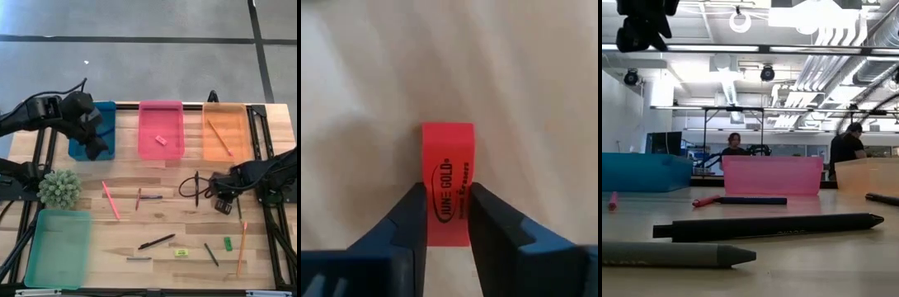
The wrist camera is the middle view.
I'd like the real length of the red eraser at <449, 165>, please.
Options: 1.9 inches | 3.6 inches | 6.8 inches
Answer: 1.9 inches
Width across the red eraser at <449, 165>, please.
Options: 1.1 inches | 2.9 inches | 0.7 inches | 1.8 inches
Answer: 0.7 inches
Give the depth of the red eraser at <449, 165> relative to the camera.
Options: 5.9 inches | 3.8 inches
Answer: 3.8 inches
